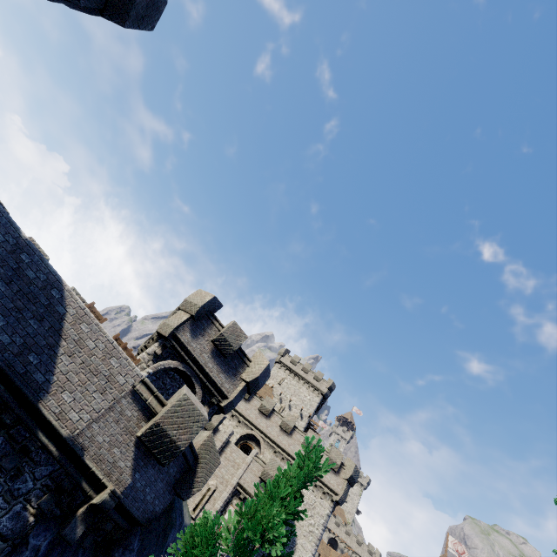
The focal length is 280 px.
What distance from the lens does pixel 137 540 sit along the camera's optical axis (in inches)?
366

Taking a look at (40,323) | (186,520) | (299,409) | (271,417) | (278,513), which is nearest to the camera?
(278,513)

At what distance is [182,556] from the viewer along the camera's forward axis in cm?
559

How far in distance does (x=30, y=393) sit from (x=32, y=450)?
1.51 m

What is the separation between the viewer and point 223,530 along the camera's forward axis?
20.9 feet

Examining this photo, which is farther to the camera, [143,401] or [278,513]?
[143,401]

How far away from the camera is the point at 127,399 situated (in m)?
9.27

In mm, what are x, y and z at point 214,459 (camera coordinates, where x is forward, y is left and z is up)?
(11711, 2690, -7630)

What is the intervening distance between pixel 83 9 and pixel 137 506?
17.2 metres

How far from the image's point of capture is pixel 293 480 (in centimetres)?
668

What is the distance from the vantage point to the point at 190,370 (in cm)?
1503

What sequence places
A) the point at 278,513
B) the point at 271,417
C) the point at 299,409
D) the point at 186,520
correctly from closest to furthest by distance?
1. the point at 278,513
2. the point at 186,520
3. the point at 271,417
4. the point at 299,409

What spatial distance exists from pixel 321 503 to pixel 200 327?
24.0 m

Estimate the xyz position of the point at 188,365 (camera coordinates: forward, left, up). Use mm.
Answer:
(15133, 4895, -4753)

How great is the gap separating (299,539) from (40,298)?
2966 centimetres

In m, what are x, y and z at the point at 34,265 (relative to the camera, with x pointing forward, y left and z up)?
(9.19, 8.05, 0.45)

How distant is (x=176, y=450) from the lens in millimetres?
9023

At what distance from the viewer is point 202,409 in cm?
1033

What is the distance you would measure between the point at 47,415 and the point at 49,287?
12.9ft

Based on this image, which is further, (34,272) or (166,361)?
(166,361)

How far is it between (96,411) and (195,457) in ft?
14.9

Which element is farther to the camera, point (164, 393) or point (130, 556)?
point (164, 393)

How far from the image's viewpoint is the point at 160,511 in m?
10.4
